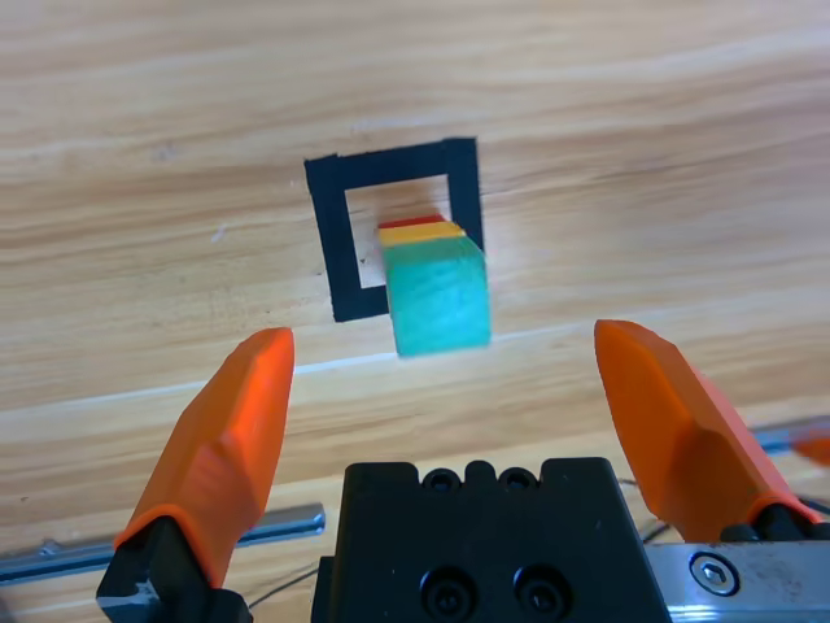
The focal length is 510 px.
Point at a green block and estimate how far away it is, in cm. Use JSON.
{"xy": [436, 278], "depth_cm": 20.5}
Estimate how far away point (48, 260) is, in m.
0.303
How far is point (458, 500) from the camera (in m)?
0.074
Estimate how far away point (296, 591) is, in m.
0.409
